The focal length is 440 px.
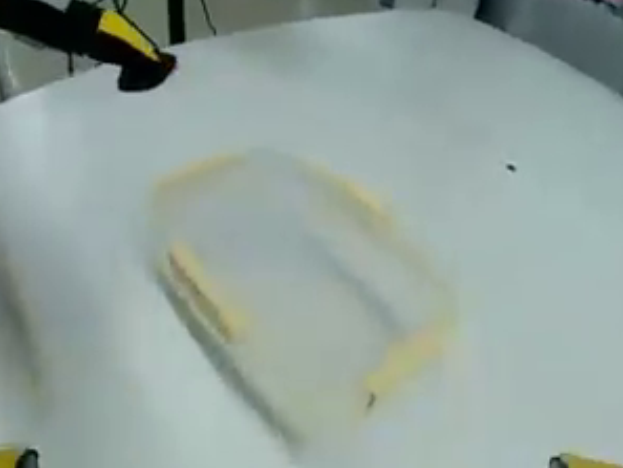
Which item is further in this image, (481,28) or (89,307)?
(481,28)

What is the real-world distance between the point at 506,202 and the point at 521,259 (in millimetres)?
79

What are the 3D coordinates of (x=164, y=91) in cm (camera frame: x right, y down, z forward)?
(-18.1, -17.9, 51.0)

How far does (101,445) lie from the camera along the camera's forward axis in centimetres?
20.5

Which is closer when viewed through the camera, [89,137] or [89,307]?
[89,307]

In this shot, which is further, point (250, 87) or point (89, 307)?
point (250, 87)

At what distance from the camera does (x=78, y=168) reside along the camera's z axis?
38.3cm

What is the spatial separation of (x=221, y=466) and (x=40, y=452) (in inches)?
4.17

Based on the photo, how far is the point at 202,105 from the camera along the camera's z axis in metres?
0.486

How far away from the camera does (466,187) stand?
415 mm

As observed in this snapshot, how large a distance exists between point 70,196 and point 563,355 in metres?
0.425

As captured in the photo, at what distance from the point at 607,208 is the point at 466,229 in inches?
8.52

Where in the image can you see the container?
(294, 286)

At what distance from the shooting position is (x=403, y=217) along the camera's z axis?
373mm

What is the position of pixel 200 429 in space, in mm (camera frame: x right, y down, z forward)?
(-60, 108, 223)

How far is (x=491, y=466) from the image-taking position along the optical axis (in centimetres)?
21.8

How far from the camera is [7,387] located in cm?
21.8

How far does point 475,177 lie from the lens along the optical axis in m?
0.432
